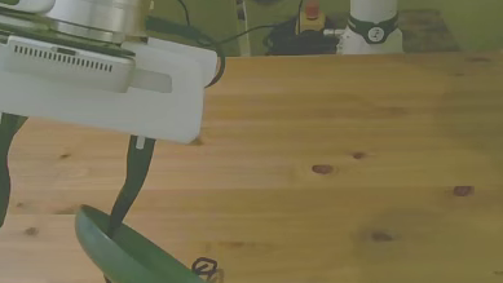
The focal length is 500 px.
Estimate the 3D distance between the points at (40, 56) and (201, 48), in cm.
12.0
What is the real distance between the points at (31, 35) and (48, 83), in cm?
3.7
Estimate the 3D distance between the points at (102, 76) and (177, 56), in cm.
5.9
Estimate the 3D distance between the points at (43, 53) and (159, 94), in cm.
9.1
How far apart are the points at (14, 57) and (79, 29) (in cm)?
5.5
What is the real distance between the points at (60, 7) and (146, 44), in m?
0.066
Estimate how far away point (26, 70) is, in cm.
37.8
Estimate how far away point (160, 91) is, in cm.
39.8
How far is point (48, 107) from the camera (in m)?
0.384
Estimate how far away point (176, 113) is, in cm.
40.2
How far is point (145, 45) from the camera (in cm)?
39.1
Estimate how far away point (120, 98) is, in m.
0.393
